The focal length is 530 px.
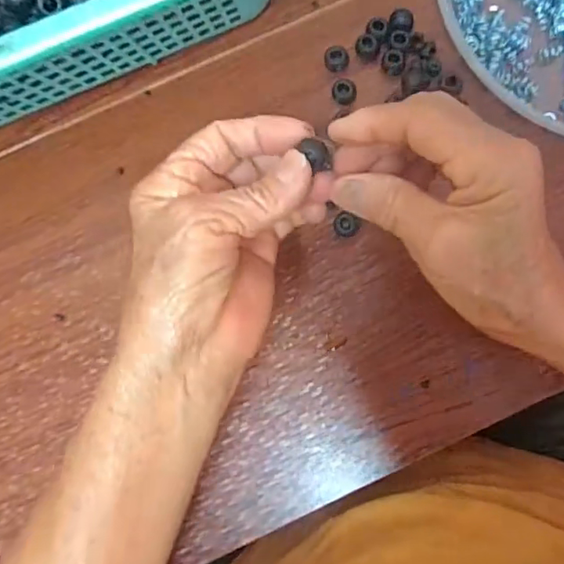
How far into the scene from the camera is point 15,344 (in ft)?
1.195

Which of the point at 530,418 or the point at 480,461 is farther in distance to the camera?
the point at 530,418

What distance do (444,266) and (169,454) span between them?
141mm

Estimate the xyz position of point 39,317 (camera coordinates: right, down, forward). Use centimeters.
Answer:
(-14.7, 2.1, 36.2)

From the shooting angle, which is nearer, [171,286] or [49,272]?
[171,286]

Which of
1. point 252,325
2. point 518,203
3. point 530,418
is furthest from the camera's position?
point 530,418

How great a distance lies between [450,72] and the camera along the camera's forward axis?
1.040 feet

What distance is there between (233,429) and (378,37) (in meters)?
0.260

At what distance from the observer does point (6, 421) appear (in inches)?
13.93

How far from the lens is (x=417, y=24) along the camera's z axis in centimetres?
32.6

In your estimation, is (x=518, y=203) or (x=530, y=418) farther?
(x=530, y=418)

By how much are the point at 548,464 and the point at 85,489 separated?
309 millimetres

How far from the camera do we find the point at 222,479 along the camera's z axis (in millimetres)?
329

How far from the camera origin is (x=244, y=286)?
241 mm

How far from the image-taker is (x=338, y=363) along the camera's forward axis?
328 millimetres

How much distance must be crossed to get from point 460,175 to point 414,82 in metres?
0.151

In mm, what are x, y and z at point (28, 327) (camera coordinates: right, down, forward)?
(-154, 26, 363)

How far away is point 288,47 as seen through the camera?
347 millimetres

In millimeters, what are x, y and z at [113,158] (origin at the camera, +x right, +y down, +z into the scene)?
(-104, -80, 357)

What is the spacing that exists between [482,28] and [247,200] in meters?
0.206

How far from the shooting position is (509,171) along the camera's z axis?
180 millimetres

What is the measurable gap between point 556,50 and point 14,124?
0.348 metres

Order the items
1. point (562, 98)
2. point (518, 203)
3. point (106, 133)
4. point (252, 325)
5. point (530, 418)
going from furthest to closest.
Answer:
point (530, 418)
point (106, 133)
point (562, 98)
point (252, 325)
point (518, 203)
